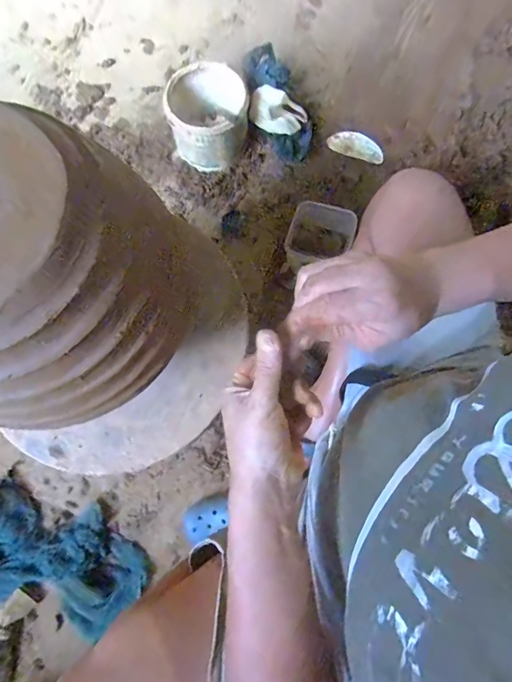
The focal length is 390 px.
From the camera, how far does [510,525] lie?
19.1 cm

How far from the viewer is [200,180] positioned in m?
0.92

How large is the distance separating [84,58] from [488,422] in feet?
4.13

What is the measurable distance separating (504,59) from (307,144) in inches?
19.93

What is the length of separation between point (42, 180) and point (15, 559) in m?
0.73

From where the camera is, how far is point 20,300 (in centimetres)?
25.8

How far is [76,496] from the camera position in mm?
779

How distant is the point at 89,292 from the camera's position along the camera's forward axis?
0.28 m

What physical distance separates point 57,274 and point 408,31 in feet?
4.36

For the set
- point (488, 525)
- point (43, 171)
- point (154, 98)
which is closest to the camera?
point (488, 525)

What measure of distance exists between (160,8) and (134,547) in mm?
1246

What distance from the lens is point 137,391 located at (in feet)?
1.27

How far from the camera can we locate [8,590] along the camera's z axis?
70.4 centimetres

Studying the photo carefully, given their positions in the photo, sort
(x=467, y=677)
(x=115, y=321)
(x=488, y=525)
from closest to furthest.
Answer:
1. (x=467, y=677)
2. (x=488, y=525)
3. (x=115, y=321)

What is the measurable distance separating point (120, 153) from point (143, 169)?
0.07 m

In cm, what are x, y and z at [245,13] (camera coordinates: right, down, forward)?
(-2.8, -85.8, 102.3)

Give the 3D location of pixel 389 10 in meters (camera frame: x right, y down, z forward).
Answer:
(0.371, -0.915, 1.080)

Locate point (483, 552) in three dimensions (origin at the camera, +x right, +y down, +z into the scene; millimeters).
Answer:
(112, 104, 191)

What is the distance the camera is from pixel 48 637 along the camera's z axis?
2.311 feet

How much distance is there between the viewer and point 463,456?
249mm

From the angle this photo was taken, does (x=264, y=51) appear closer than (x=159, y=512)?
No

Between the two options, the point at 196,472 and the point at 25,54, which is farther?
the point at 25,54
